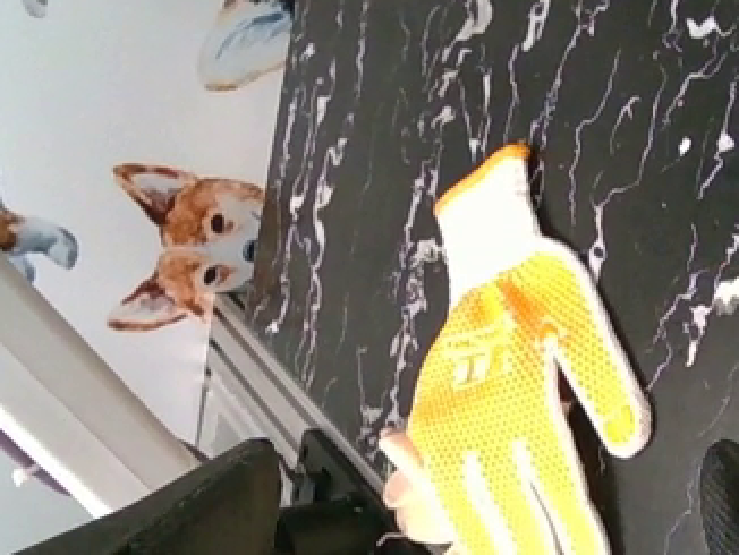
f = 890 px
Could you estimate how far the point at x=198, y=91 is from the camera? -> 75.2 centimetres
Find the depth of the point at x=381, y=10. -> 58.1 centimetres
Where along the depth axis is the point at x=642, y=309, counting from the camera? -> 37.8 centimetres
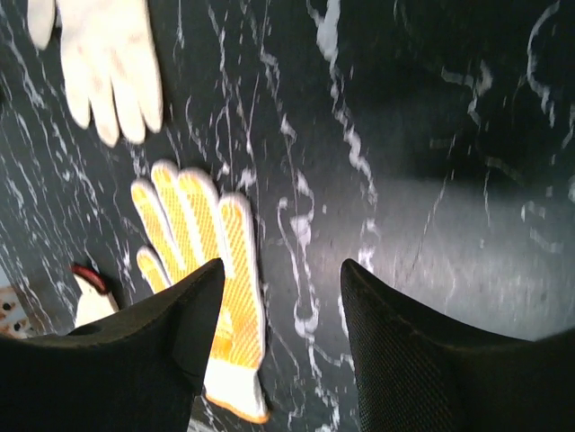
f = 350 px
Could you estimate how far the point at x=290, y=246 is from the camera? -> 22.7 centimetres
Find the depth of the point at x=289, y=258. -> 23.2 centimetres
Where along the depth axis is the point at x=293, y=103, counting from the camera? -> 18.8 centimetres
